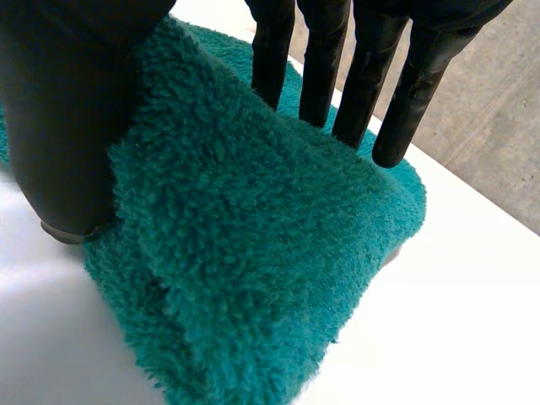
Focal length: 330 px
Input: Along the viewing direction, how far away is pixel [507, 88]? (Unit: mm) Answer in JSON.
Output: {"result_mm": 537}
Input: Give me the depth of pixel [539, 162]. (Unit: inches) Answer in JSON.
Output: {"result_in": 20.4}
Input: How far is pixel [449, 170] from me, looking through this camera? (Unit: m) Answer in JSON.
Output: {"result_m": 0.601}
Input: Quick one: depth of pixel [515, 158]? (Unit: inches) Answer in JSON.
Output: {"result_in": 21.2}
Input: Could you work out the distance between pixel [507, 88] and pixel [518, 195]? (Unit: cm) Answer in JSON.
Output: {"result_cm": 17.6}
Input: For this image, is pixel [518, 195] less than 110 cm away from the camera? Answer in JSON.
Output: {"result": true}
